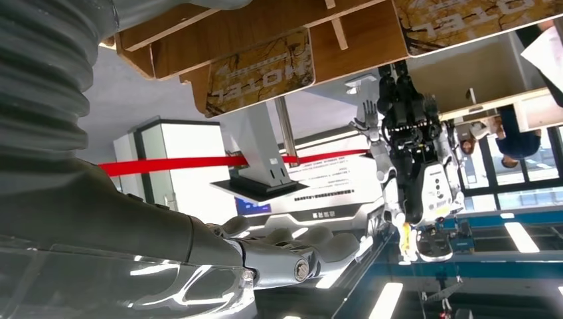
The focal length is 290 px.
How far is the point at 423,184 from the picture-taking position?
72.02 inches

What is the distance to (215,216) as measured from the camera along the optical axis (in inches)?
141.23

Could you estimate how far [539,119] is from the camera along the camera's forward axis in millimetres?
2238

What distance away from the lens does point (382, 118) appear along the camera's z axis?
1.957 metres

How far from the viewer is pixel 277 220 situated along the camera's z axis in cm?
848.5

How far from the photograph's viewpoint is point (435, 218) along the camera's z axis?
1.868 meters

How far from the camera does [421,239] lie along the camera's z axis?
193.7 centimetres

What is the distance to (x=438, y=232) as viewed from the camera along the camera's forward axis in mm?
1932

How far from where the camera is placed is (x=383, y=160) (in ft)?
6.023
